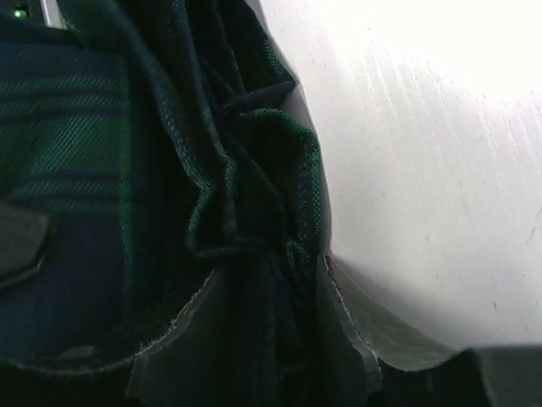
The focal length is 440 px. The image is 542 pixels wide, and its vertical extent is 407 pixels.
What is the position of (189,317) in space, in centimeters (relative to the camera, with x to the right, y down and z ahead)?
(-1.7, 2.4, 9.3)

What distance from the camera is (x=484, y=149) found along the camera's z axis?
0.324ft

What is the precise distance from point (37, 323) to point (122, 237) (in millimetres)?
30

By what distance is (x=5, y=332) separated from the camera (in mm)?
108

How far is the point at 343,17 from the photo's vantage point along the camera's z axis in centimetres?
12.8

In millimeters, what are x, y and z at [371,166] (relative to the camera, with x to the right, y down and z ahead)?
(29, -11, 126)

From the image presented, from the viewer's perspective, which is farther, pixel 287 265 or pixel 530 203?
pixel 287 265

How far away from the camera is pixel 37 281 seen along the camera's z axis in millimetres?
112

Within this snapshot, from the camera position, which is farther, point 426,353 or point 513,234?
point 513,234

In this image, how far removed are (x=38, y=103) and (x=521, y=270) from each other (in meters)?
0.125

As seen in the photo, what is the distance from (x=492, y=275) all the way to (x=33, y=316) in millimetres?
112

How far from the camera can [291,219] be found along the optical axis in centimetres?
14.5

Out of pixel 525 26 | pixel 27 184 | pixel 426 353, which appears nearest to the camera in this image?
pixel 426 353

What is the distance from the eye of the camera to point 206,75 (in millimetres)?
154

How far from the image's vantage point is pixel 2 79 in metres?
0.112

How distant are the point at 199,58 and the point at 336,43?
0.171 ft

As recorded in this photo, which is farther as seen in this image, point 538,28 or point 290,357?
point 290,357

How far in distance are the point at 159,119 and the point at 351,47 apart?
0.062 metres

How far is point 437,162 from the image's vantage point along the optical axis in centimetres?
10.9

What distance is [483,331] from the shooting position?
0.339ft

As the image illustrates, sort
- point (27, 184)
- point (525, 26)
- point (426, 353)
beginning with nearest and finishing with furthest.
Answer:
1. point (426, 353)
2. point (525, 26)
3. point (27, 184)

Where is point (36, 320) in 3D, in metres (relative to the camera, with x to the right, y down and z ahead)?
(-0.058, 0.029, 0.111)

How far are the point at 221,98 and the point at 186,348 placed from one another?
0.307 feet
